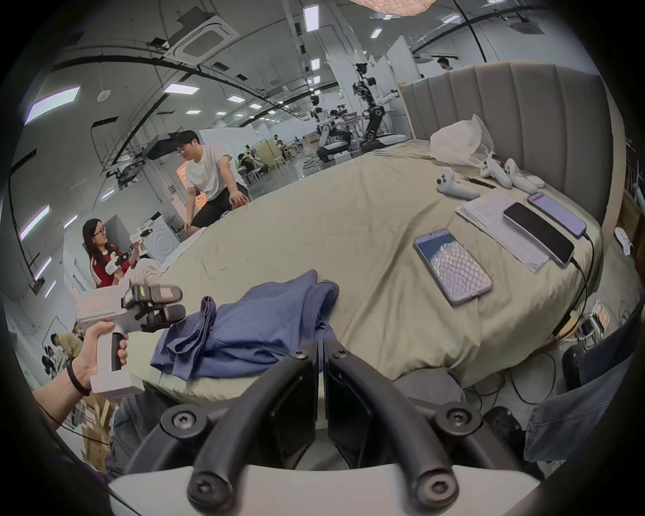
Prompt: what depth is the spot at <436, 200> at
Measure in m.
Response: Looks like 0.388 m.

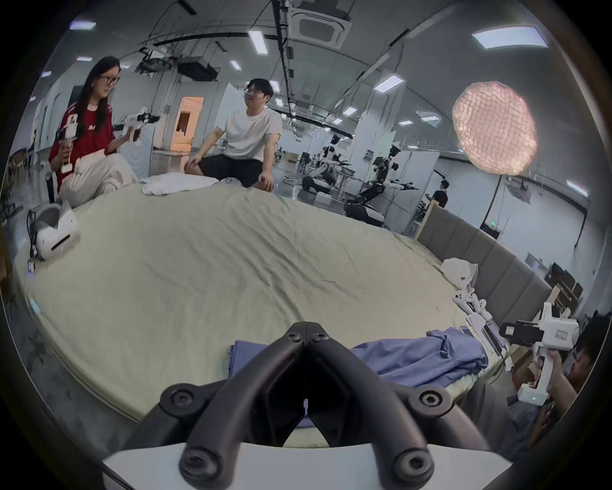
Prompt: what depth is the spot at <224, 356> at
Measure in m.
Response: Looks like 0.218 m.

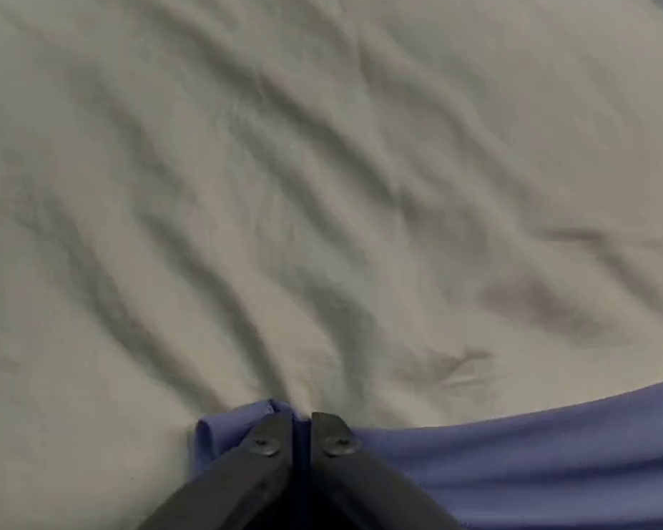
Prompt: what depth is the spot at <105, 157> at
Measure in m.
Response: Looks like 0.138 m.

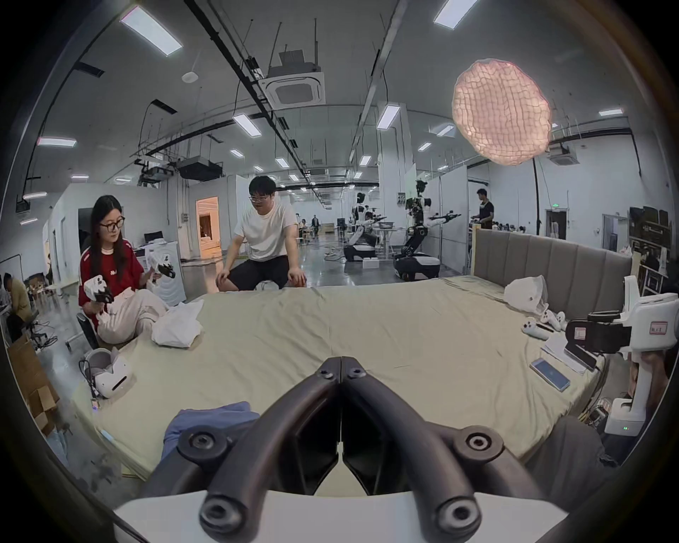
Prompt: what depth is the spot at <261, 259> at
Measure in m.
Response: Looks like 1.512 m.

